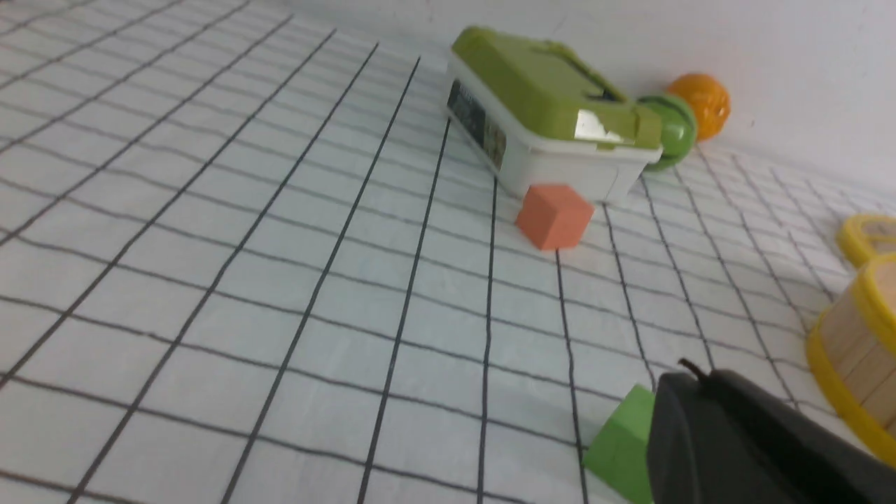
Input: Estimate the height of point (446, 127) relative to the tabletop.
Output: 0.0 cm
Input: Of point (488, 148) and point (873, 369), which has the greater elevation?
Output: point (873, 369)
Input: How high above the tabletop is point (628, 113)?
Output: 8.1 cm
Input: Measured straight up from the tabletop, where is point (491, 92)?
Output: 5.9 cm
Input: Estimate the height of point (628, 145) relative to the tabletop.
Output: 6.0 cm
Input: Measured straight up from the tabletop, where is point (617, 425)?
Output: 3.2 cm
